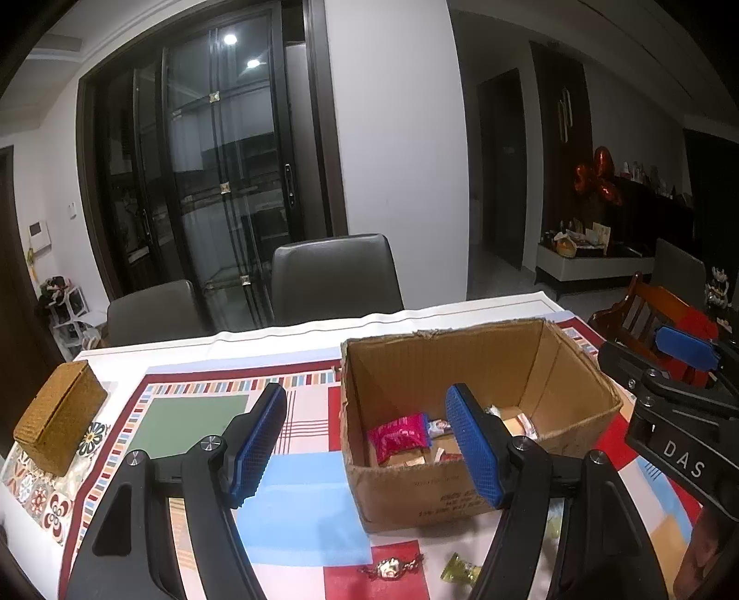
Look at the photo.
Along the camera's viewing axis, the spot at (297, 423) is 0.37 m out.
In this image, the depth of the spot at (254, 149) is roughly 1.12 m.
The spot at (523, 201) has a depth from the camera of 2.27 m.
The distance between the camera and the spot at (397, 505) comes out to 0.18 m.
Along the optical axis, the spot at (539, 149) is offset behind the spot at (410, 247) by 0.47 m.
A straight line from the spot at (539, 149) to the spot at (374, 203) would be 1.81 m long.
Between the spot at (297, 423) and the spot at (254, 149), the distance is 1.28 m.
